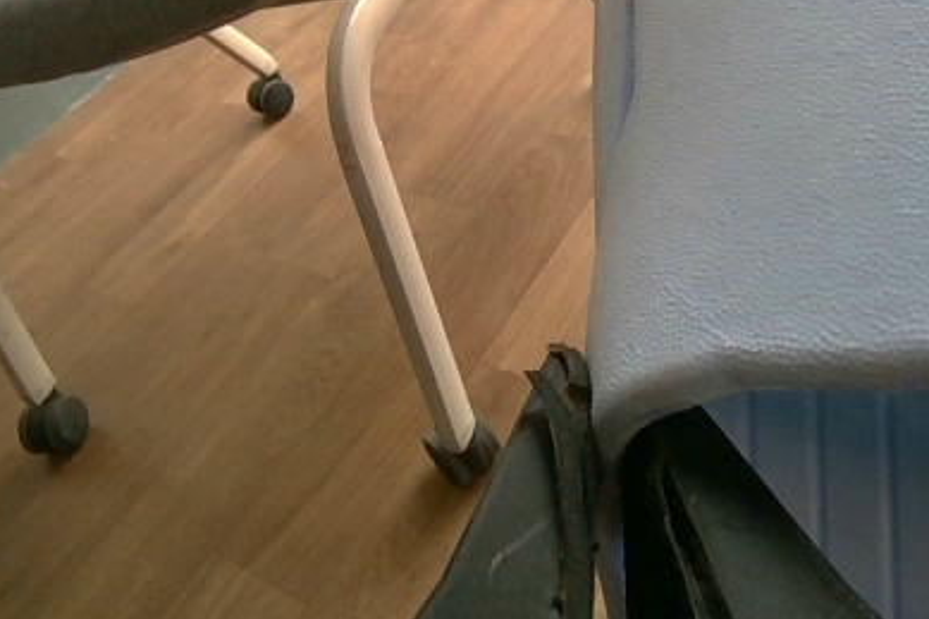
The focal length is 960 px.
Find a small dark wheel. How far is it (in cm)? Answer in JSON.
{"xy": [51, 428], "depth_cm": 92.8}
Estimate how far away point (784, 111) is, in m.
0.08
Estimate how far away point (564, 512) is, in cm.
7.1
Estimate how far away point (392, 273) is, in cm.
64.8
